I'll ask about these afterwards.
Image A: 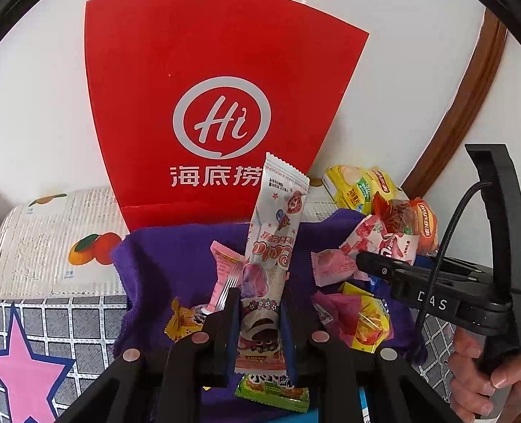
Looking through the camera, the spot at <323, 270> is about 27 cm away.
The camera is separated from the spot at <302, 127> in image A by 21 cm.
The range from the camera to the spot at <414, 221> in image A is 32 cm.
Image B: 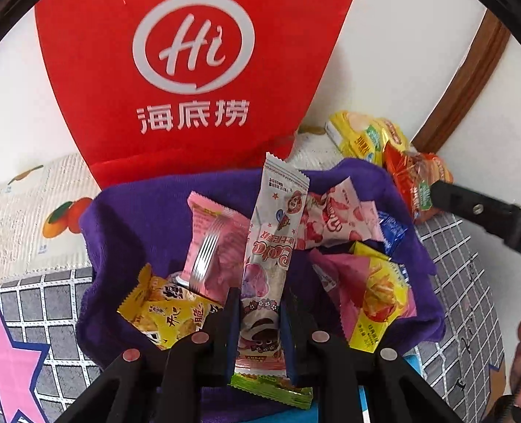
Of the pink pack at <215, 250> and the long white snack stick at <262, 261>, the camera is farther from the pink pack.
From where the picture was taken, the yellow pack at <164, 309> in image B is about 11 cm away.
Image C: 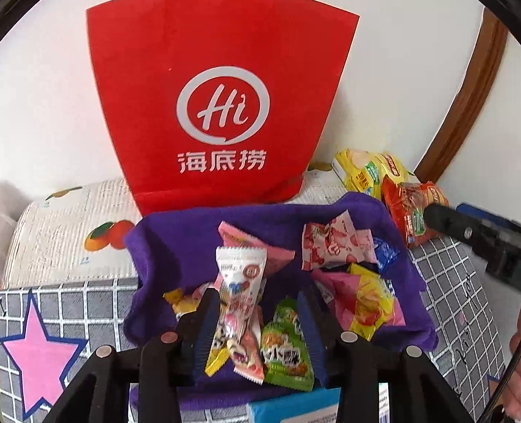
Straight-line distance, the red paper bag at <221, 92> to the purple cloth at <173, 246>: 17 cm.
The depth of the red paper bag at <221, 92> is 18 cm.
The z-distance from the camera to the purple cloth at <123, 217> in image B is 18 cm.
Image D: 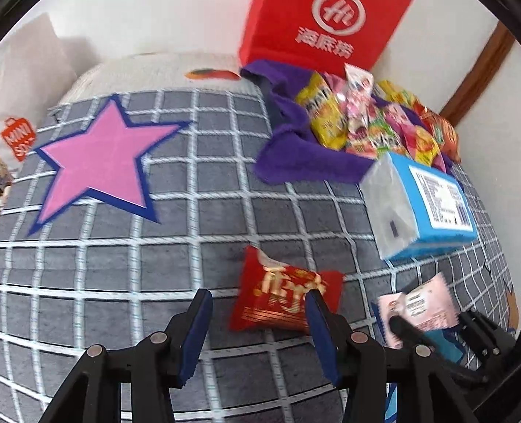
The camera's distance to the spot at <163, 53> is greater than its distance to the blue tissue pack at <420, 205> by 17 cm.
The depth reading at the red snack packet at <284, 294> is 13 cm.
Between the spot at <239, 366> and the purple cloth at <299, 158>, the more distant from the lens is the purple cloth at <299, 158>.
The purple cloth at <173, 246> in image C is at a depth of 24 cm.
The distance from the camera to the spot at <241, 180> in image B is 22 cm.
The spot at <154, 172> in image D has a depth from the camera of 17 cm.
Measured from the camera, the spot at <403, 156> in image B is 26 cm away.
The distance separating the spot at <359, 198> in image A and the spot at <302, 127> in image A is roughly 19 cm.
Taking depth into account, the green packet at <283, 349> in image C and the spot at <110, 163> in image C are 36 cm apart.
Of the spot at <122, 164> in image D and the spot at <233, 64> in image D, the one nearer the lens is the spot at <122, 164> in image D.
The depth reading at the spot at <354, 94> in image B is 34 cm.
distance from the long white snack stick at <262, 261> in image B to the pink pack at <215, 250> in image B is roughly 5 cm
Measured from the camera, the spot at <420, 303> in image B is 19 cm away.
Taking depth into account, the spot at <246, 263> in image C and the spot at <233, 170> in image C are 12 cm apart.
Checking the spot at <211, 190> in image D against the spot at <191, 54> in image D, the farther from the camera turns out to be the spot at <191, 54> in image D.
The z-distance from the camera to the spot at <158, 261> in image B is 18 cm.
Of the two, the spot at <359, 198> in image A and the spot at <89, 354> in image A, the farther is the spot at <359, 198> in image A.
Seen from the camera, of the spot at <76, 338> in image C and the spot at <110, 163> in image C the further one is the spot at <110, 163> in image C.
